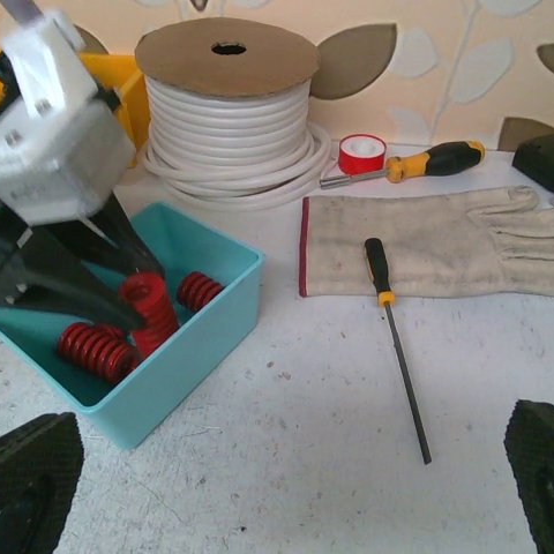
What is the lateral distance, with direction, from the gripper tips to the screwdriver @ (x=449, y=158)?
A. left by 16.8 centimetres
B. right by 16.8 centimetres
B.
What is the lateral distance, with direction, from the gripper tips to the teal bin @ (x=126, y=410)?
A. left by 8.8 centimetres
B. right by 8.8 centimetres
A.
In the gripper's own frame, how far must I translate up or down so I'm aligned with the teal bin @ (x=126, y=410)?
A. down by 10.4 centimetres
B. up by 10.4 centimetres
A.
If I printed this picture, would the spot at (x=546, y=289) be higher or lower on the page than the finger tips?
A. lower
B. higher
B.
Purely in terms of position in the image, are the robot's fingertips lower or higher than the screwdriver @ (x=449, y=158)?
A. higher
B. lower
B.
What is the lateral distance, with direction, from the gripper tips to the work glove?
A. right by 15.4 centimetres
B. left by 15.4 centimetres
A.
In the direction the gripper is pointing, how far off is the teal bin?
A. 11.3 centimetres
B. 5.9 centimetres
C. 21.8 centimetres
A.
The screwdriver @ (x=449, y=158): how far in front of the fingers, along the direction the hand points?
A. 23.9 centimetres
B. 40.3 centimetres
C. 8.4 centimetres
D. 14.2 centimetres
B.
